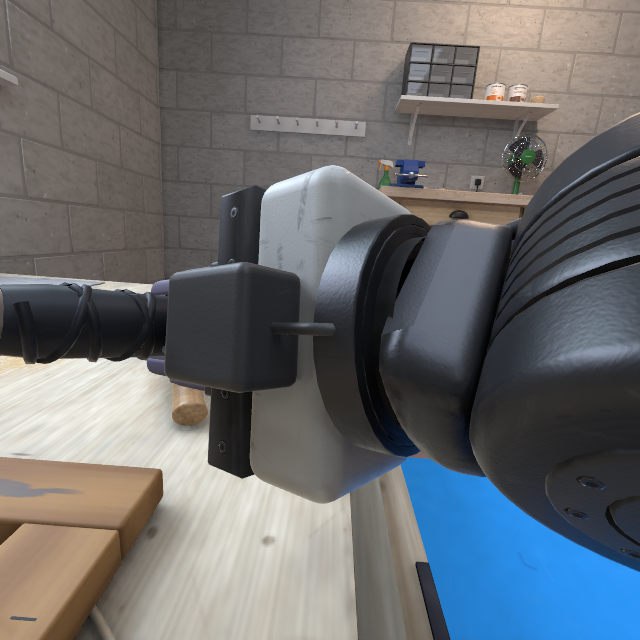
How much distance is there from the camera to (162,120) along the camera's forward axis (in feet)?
7.893

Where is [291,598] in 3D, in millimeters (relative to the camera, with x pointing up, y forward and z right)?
(-154, 201, -16)

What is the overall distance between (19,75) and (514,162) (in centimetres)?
242.5

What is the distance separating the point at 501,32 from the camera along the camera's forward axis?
2213 mm

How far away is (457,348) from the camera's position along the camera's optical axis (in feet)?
0.246

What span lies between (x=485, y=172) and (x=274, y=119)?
142.3 centimetres

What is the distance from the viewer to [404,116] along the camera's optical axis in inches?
92.12

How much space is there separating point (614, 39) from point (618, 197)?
3.216 metres

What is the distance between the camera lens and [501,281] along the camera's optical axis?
0.294 ft

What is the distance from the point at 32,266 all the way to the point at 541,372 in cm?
187.4

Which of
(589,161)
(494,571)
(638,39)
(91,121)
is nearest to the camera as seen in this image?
(589,161)

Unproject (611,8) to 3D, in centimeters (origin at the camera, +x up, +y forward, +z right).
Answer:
(185.1, 216.2, 173.2)

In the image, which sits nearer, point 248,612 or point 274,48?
point 248,612

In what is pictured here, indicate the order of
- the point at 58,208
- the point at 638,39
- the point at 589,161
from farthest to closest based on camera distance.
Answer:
1. the point at 638,39
2. the point at 58,208
3. the point at 589,161

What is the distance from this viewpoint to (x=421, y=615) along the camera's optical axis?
305 millimetres

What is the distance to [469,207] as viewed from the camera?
6.281ft

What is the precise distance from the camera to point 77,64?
1.636 m

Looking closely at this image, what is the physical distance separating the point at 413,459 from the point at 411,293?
1.072m

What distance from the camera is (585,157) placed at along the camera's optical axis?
78 mm

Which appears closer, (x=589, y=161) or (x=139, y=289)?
(x=589, y=161)

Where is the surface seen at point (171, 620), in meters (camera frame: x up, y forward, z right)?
(-0.154, 0.186, -0.076)

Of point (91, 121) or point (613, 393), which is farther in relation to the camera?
point (91, 121)

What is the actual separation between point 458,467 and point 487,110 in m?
2.649
